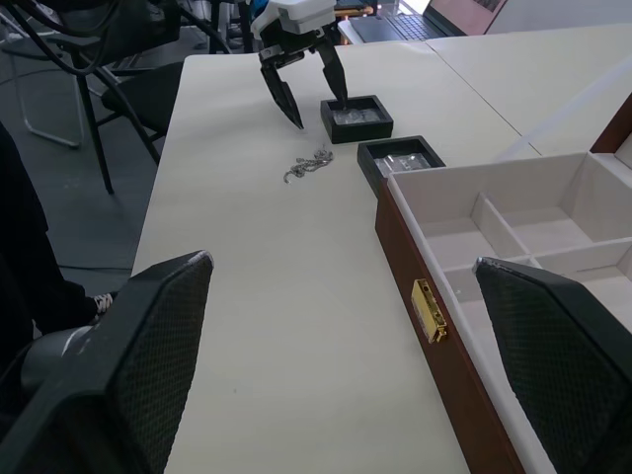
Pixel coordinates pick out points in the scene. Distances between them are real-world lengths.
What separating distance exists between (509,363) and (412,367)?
0.509 ft

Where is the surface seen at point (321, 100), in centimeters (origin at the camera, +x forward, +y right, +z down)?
(46.4, 0.7, -16.3)

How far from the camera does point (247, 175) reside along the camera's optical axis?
0.384 m

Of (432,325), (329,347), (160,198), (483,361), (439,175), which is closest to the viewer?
(483,361)

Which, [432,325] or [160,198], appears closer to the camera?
[432,325]

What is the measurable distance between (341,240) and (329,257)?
2.1 cm

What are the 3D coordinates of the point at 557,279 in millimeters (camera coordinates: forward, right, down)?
(78, 50, 9)

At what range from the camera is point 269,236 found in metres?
0.320

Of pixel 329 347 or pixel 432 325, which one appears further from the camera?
pixel 329 347

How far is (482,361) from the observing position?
176mm

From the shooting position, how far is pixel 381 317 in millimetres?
261

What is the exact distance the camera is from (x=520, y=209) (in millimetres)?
323

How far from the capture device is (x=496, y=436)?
16.6cm

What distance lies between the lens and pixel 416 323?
0.248m

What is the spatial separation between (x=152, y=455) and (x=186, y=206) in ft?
1.009

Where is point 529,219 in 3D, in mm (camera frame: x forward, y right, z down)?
(320, 179, -13)

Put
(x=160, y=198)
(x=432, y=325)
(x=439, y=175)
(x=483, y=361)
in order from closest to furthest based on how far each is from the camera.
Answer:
1. (x=483, y=361)
2. (x=432, y=325)
3. (x=439, y=175)
4. (x=160, y=198)

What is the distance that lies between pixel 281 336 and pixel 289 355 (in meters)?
0.015

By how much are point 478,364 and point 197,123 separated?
408 millimetres

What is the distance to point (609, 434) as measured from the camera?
60mm

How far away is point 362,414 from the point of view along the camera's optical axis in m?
0.215

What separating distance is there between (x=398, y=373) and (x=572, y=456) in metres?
0.170
